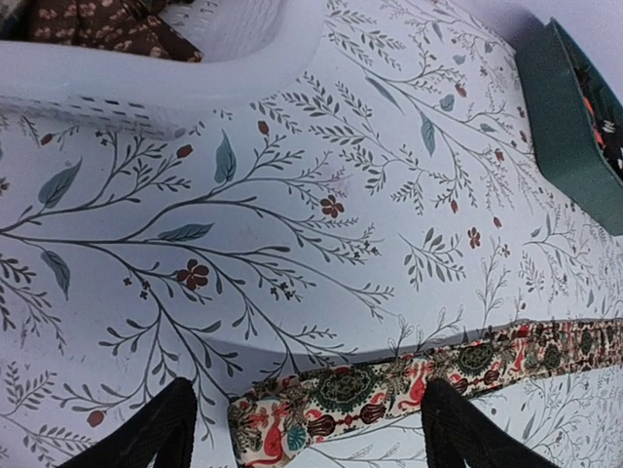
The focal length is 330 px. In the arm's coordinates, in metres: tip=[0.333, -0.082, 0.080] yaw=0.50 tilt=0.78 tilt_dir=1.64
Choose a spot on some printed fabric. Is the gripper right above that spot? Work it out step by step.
Printed fabric: at (290, 413)
Spot straight below the gripper: (253, 361)
Offset right in the image ≈ 0.011 m
Offset up in the image ≈ -0.021 m
Image right, in the arm's axes = (cos(yaw), sin(yaw)) = (cos(0.50), sin(0.50)) = (0.878, 0.479)
Image up, in the arm's axes = (-sin(yaw), cos(yaw)) = (-0.479, 0.878)
Move = offset right × image right + offset up × image up = 0.011 × (0.878, 0.479) + (-0.021) × (-0.479, 0.878) = (0.020, -0.013) m
Target = tip + move = (0.333, -0.082) + (0.020, -0.013) = (0.353, -0.095) m
Distance to move = √(0.020² + (-0.013)²) = 0.024 m
Lined up (within 0.02 m)? 0.024 ≥ 0.02, so no
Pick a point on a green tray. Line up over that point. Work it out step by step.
Green tray: at (569, 158)
Spot straight below the gripper: (253, 361)
Offset right in the image ≈ 0.308 m
Offset up in the image ≈ 0.167 m
Image right, in the arm's axes = (cos(yaw), sin(yaw)) = (cos(0.50), sin(0.50)) = (0.878, 0.479)
Image up, in the arm's axes = (-sin(yaw), cos(yaw)) = (-0.479, 0.878)
Move = offset right × image right + offset up × image up = 0.308 × (0.878, 0.479) + 0.167 × (-0.479, 0.878) = (0.190, 0.294) m
Target = tip + move = (0.333, -0.082) + (0.190, 0.294) = (0.523, 0.212) m
Distance to move = √(0.190² + 0.294²) = 0.350 m
Already lined up (within 0.02 m)? 0.350 ≥ 0.02, so no
